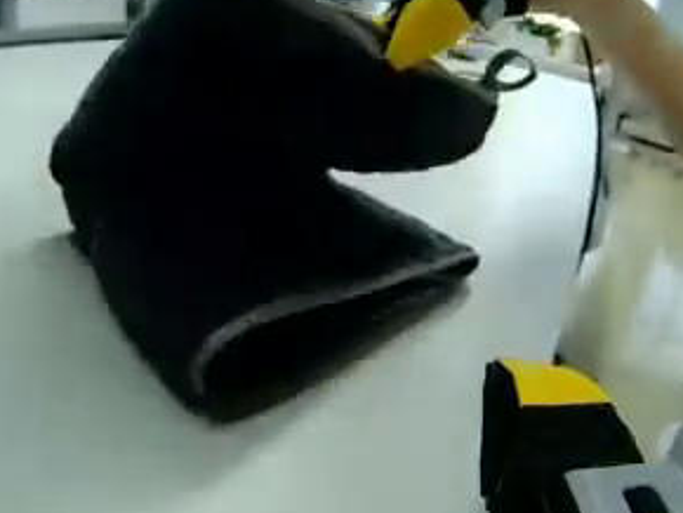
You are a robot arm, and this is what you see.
I need the depth offset of pixel 446,147 relative to pixel 472,344, please. No need to be exact.
0.04 m
I need the depth offset of pixel 50,57 relative to pixel 43,187, please. No need to be exact.
0.52 m
I need the depth offset of pixel 406,267 relative to pixel 323,490, please. No need to be exact.
0.08 m
Please report the distance between the lens and pixel 573,163. No need to be exact.
0.57 m
How far would I have to move to get from pixel 446,147 to pixel 323,490 in a straight line? No need to be exact.
0.19 m
how far apart pixel 43,187 and pixel 472,344
No need to be exact.
0.29 m
